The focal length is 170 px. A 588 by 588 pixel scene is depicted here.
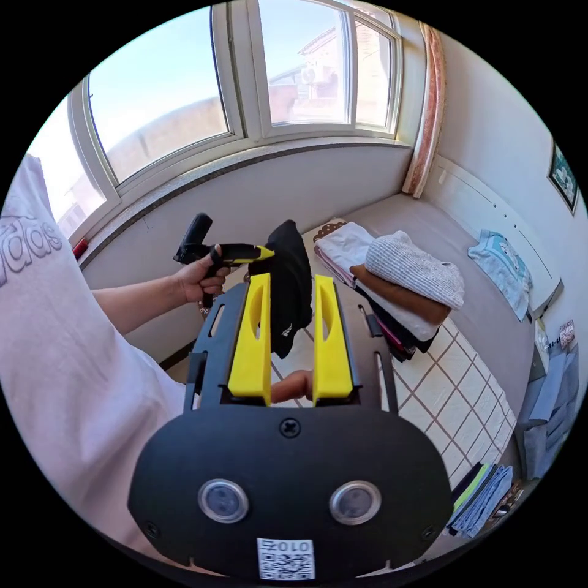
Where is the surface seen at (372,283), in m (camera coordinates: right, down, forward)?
(0.330, -0.067, 0.692)

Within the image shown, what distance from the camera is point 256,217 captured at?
0.928m

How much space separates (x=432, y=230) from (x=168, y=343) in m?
2.563

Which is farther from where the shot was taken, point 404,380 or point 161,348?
point 161,348

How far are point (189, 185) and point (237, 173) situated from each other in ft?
0.796

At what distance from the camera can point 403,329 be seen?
61.5cm

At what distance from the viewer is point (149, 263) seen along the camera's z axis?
695 mm

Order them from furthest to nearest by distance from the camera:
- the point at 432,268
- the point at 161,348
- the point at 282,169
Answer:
1. the point at 161,348
2. the point at 282,169
3. the point at 432,268

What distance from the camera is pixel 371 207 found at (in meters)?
1.426

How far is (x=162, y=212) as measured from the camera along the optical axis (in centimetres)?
58.7

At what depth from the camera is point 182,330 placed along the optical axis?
3.831 ft

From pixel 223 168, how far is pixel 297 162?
432 mm

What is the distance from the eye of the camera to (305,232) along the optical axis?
1.193 metres

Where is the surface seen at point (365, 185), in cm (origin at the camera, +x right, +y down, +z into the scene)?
(62.8, -101.2, 125.1)

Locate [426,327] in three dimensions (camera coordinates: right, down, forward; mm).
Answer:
(473, 100, 508)

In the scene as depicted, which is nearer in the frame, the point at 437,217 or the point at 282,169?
the point at 282,169

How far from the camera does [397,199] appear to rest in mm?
1524

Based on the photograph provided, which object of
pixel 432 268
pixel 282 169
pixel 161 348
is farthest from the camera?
pixel 161 348

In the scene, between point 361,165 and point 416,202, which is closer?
point 361,165

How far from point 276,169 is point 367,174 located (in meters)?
0.905

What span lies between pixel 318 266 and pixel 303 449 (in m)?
0.983

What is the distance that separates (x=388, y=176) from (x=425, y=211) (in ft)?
1.912

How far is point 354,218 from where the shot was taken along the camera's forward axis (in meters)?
1.318
